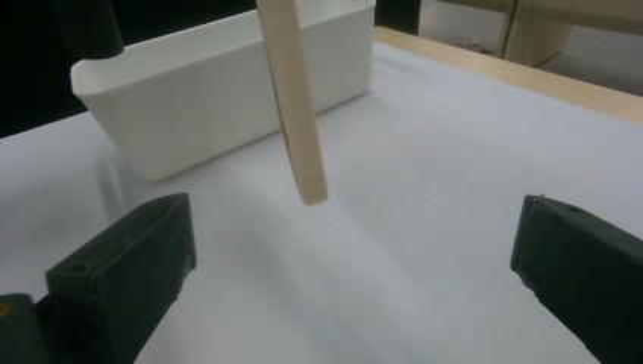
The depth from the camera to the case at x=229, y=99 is 29 cm.
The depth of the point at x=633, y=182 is 24 cm.
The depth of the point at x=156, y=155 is 28 cm.
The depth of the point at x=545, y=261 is 8 cm.
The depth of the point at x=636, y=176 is 24 cm.
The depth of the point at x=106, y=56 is 16 cm.
